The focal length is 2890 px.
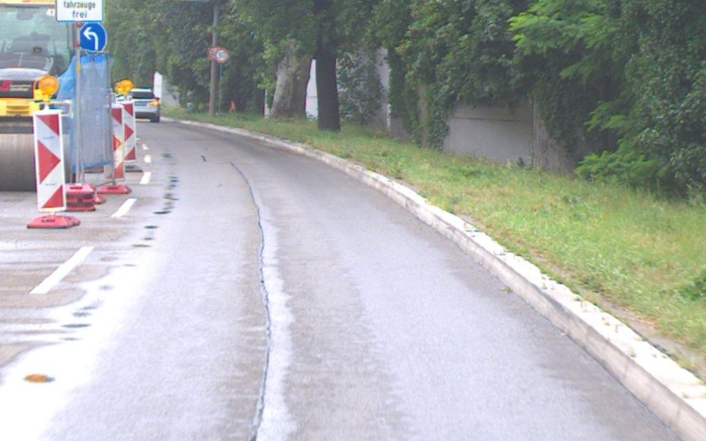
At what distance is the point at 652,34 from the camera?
133ft

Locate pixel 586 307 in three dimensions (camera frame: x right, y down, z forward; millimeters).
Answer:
(1498, 554, 18591)

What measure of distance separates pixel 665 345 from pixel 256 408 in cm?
310

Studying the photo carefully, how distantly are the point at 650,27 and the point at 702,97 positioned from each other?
746 cm

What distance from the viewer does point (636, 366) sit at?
15428 millimetres

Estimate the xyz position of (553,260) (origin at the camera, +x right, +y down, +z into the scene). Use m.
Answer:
(1.59, 0.31, 22.94)

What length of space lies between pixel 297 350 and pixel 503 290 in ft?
16.1

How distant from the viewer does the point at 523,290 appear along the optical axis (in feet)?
71.0

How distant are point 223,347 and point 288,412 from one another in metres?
3.44

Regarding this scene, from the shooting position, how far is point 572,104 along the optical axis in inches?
2113

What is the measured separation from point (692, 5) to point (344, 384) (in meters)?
20.1

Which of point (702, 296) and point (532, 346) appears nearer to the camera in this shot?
point (532, 346)

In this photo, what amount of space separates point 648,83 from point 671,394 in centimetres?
3077

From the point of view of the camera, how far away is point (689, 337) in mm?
16296

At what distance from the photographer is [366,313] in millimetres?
19280

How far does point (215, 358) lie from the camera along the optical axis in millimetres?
16066

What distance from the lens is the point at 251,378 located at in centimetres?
1509

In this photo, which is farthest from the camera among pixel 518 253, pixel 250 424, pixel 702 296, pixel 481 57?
pixel 481 57

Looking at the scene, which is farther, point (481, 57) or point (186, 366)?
point (481, 57)

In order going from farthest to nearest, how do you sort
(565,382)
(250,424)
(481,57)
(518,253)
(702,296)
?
(481,57)
(518,253)
(702,296)
(565,382)
(250,424)

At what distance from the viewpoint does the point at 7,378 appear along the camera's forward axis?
14964 millimetres

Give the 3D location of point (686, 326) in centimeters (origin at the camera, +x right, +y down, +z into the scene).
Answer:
(192, 61, 1665)
